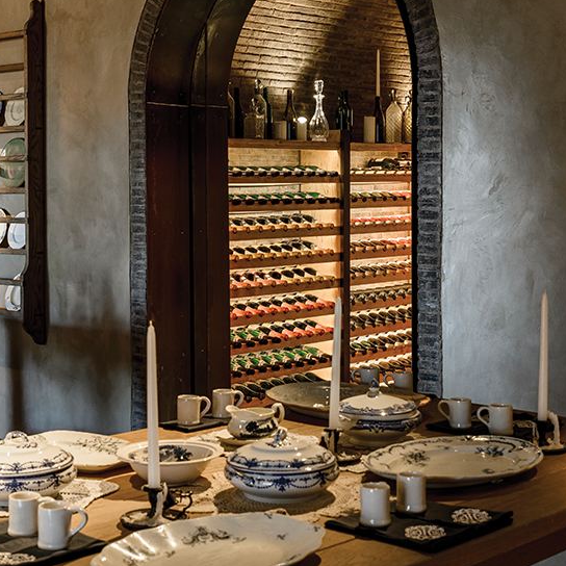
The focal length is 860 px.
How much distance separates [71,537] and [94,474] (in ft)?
1.64

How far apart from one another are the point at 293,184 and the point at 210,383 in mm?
2264

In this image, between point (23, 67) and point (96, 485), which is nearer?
point (96, 485)

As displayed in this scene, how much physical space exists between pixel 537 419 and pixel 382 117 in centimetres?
513

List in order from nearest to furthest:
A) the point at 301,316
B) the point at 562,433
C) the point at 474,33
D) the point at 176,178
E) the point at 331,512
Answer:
the point at 331,512 < the point at 562,433 < the point at 474,33 < the point at 176,178 < the point at 301,316

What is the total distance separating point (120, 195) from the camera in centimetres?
471

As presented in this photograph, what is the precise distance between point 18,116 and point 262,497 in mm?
4067

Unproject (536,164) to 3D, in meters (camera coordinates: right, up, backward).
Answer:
(0.95, 0.44, -3.23)

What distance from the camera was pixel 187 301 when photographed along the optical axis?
473cm

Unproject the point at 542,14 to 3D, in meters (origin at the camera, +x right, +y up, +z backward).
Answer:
(0.95, 0.99, -3.18)

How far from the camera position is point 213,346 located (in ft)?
15.7

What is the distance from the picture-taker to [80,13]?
4.86 m

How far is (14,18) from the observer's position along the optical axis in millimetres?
5238

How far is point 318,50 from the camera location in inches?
274

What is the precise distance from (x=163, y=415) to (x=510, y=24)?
2.57m

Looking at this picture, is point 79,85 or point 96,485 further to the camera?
point 79,85

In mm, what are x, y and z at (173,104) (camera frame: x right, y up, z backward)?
(-593, 964, -4650)

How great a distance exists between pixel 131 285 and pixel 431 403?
90.7 inches

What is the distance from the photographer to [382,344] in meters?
6.77

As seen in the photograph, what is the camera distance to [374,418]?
84.6 inches

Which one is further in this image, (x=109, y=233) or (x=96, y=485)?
(x=109, y=233)

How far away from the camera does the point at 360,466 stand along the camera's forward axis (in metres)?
2.01

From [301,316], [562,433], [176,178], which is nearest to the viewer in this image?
[562,433]
